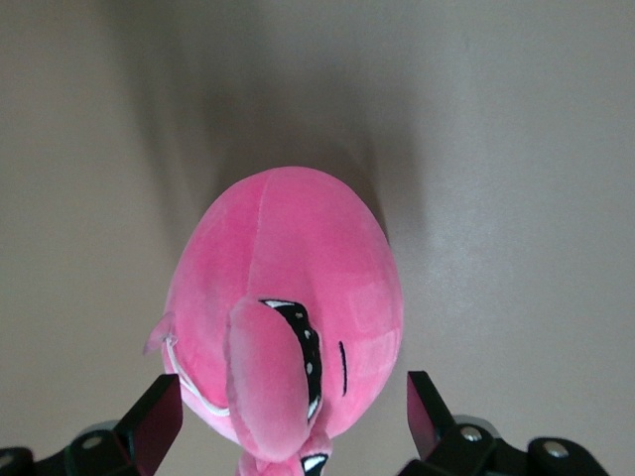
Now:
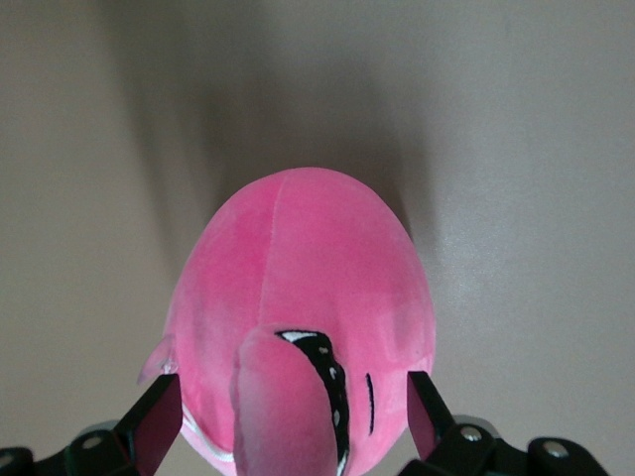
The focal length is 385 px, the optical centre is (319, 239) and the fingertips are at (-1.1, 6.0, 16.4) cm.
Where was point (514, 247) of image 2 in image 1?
[477, 237]
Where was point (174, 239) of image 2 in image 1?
[172, 231]
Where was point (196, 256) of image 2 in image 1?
[193, 244]
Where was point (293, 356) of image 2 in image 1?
[273, 317]
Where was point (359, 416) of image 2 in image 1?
[333, 378]
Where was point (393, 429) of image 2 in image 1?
[365, 392]
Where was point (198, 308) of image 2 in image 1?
[195, 288]
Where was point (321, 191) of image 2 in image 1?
[301, 187]
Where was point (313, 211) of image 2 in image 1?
[293, 204]
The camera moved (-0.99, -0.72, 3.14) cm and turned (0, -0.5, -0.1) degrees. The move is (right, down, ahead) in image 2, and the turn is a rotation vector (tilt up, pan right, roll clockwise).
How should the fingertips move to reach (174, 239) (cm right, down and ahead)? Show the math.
Same point in image 1: (172, 231)
Lens distortion: small
Corrected for the turn = (172, 231) rotated by (0, 0.5, 0.1) degrees = (176, 231)
Shift in y = 231 - 239 = -8 px, too small to triangulate
Depth ≈ 31.8 cm
Right of the camera = (x - centre x) · depth / focal length = (174 - 319) · 31.8 / 385 = -12.0 cm
Down from the camera = (y - centre y) · depth / focal length = (239 - 239) · 31.8 / 385 = 0.0 cm
From the fingertips = (right, down, depth) - fingertips = (-12.0, 0.0, 31.8) - (-1.1, 6.0, 16.4) = (-10.9, -6.0, 15.4) cm
Between the fingers? no
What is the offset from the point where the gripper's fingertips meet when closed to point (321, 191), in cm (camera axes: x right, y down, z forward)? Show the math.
Same point in image 1: (301, 187)
Lens distortion: small
Corrected for the turn = (301, 187) rotated by (0, 0.5, 0.1) degrees = (304, 187)
Shift in x = 304 - 321 = -17 px
Pixels from centre = 304 - 319 = -15 px
Depth = (focal length · move right - pixels from centre · move ahead) / shift = (385 · (-0.99) - (-15) · 3.14) / (-17) = (-381.15 - (-47.1)) / (-17) = -334.05 / (-17) = 19.7 cm
Right of the camera = (x - centre x) · depth / focal length = (321 - 319) · 19.7 / 385 = 0.1 cm
Down from the camera = (y - centre y) · depth / focal length = (191 - 239) · 19.7 / 385 = -2.5 cm
From the fingertips = (right, down, depth) - fingertips = (0.1, -2.5, 19.7) - (-1.1, 6.0, 16.4) = (1.2, -8.5, 3.3) cm
Between the fingers? no
